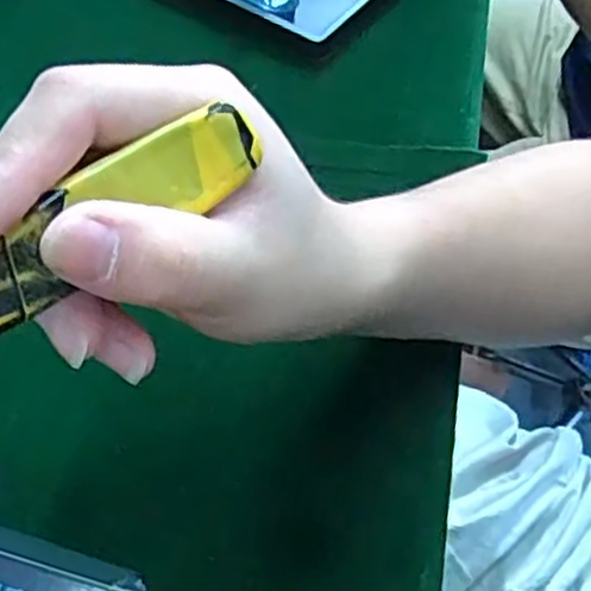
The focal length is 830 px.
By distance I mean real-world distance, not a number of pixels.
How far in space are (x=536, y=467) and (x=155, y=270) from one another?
431 millimetres

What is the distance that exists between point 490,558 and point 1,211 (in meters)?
0.410

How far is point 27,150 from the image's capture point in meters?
0.163

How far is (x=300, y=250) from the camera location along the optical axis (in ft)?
0.673

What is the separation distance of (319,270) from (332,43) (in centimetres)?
25.8

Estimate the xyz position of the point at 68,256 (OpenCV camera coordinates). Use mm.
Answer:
(-45, -8, 161)

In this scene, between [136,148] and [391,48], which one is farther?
[391,48]

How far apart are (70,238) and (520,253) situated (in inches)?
7.45

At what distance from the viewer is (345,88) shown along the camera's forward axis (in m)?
0.423

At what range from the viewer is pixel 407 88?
433 mm

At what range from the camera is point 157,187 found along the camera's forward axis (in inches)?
7.10

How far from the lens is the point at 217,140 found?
0.183m

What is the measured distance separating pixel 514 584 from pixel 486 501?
50 millimetres

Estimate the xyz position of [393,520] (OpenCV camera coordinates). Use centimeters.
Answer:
(3.3, 7.7, 29.2)

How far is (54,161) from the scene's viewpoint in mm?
166

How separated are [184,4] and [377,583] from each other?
0.328 m

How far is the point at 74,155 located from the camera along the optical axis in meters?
0.170

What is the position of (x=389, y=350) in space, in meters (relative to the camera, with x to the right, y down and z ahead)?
(0.033, 0.019, 0.299)

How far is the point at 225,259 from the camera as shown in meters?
0.180
